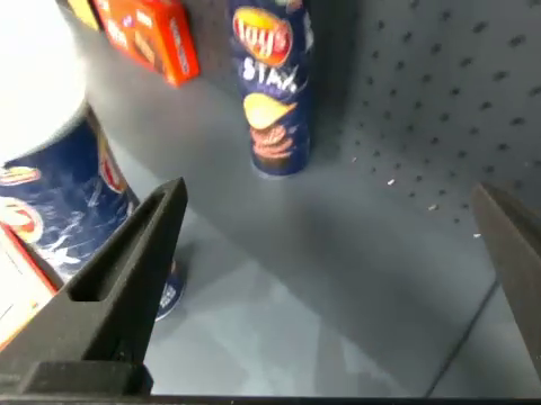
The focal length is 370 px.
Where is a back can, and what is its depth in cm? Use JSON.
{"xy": [273, 90], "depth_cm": 31.4}
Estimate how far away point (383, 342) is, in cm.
31.3
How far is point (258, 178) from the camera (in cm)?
41.6
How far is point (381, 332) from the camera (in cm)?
31.8
